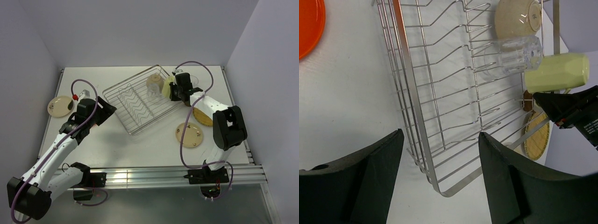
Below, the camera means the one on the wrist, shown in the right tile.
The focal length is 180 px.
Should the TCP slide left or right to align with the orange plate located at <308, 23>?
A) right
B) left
B) left
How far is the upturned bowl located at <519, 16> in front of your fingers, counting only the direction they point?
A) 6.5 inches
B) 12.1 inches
B) 12.1 inches
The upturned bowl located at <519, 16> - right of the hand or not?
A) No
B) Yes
B) Yes
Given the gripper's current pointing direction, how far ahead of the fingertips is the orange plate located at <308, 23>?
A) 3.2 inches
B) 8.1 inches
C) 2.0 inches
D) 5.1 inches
D) 5.1 inches
